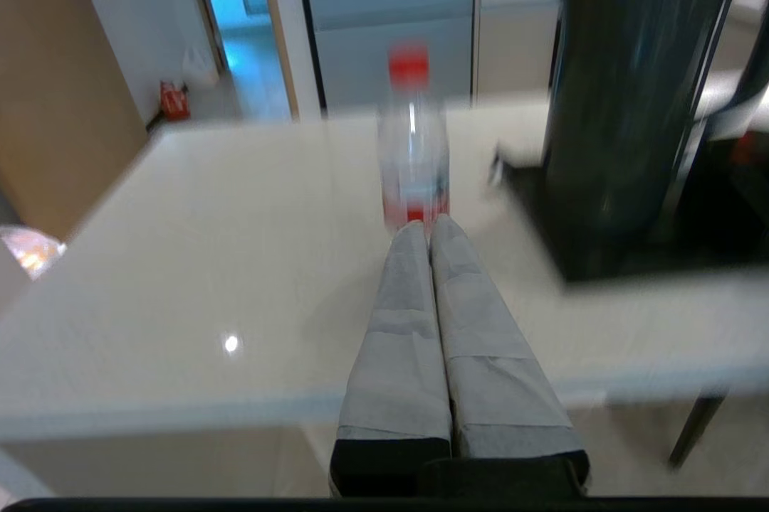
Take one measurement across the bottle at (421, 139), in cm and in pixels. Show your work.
Physical span ≈ 5.7 cm
Endpoints: (378, 139), (446, 139)
Apparent span = 446 - 378 = 68 px
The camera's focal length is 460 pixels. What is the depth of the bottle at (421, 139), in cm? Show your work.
Distance from the camera = focal length * physical span / apparent span = 460 * 5.7 / 68 = 38.6 cm
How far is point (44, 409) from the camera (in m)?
0.370
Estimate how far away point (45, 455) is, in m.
0.433
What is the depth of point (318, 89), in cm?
177.5
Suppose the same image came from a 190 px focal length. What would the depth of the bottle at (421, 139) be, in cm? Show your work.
Distance from the camera = focal length * physical span / apparent span = 190 * 5.7 / 68 = 15.9 cm
